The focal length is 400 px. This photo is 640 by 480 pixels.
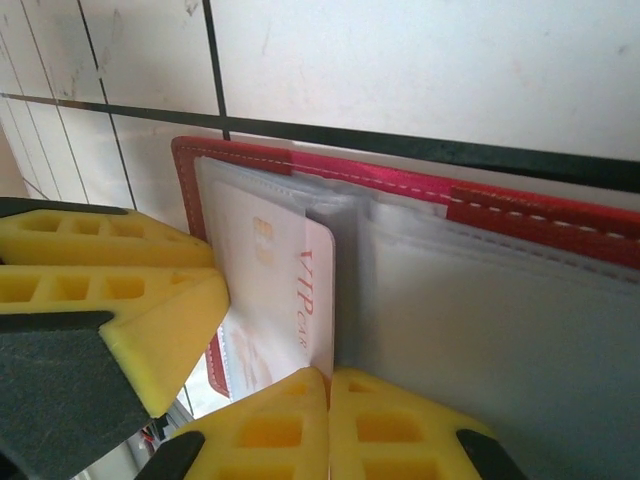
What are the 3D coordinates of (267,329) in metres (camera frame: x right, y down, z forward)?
(-0.015, 0.025, 0.114)

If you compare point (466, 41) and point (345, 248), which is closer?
point (466, 41)

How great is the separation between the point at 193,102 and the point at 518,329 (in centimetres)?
10.7

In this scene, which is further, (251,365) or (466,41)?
(251,365)

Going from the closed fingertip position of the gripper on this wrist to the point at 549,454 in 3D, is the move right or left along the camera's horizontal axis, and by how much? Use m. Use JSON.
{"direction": "right", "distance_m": 0.038}

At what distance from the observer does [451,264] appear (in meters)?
0.069

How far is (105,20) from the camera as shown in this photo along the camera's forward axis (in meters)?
0.148

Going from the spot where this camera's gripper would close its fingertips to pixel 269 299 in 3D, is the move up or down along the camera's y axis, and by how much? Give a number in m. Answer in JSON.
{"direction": "up", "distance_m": 0.019}

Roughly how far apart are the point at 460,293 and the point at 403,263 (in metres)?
0.012

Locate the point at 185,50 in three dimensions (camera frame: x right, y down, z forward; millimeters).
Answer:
(-39, -56, 114)

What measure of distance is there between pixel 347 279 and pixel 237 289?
0.154 ft

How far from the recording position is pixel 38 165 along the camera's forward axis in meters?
0.378

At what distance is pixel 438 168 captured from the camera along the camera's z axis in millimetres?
67

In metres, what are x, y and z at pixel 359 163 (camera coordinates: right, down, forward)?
(0.008, -0.016, 0.079)

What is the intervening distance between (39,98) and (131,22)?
0.197m

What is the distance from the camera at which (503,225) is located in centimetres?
6.1

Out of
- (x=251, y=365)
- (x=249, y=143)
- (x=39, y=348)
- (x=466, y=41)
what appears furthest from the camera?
(x=251, y=365)

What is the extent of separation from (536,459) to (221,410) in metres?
0.057

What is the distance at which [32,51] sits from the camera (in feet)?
0.800

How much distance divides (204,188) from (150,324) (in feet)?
0.153

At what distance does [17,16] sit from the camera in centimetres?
24.0

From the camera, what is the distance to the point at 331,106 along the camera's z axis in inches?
3.16

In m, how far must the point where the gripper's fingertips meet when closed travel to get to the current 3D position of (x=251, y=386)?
0.052

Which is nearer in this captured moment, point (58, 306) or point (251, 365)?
point (58, 306)

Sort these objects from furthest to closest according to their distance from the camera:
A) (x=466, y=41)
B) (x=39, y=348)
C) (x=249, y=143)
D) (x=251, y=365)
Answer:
(x=251, y=365) > (x=249, y=143) > (x=39, y=348) > (x=466, y=41)

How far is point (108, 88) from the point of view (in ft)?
0.555

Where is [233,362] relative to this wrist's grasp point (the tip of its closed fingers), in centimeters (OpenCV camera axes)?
(-3.4, 0.9, 5.1)
